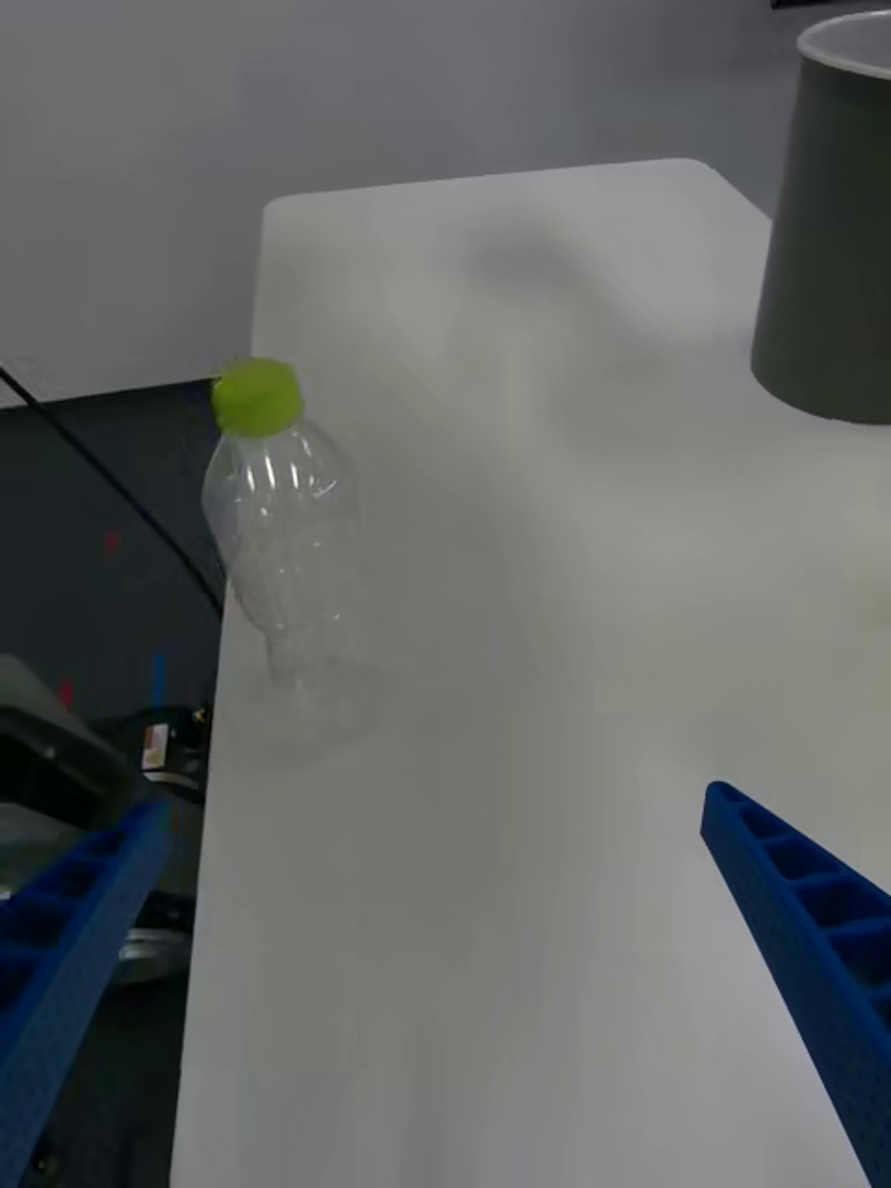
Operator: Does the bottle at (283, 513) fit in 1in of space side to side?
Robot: no
